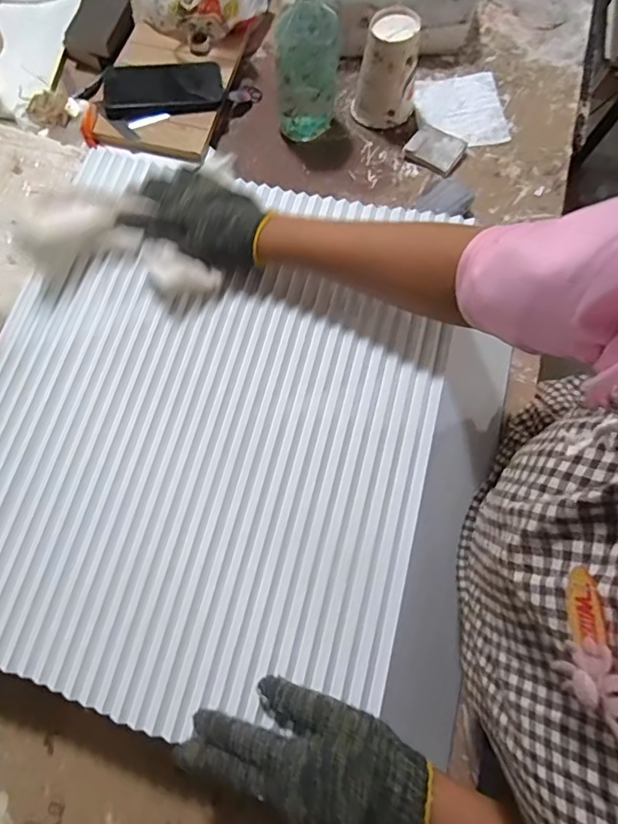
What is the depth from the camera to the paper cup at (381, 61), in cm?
68.7
